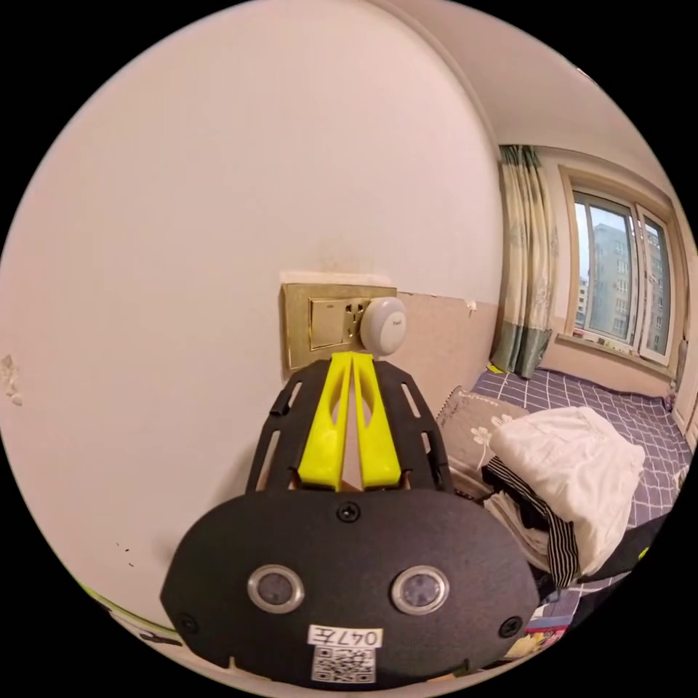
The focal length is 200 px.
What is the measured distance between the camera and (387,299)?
0.957 ft

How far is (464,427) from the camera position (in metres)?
0.66

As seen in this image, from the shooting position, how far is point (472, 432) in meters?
0.62

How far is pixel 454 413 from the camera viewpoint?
2.467 feet

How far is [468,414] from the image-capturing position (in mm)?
724

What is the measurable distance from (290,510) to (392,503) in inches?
1.14

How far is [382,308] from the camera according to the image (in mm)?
285

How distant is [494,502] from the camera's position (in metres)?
0.33

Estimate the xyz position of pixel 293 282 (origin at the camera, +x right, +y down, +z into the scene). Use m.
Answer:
(-0.064, -0.081, 0.212)

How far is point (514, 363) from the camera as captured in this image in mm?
1221

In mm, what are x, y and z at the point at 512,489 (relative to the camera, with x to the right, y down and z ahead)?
(368, 304, 316)

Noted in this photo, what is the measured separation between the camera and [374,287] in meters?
0.30

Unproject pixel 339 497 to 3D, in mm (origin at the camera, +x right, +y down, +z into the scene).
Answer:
(-3, 41, 50)
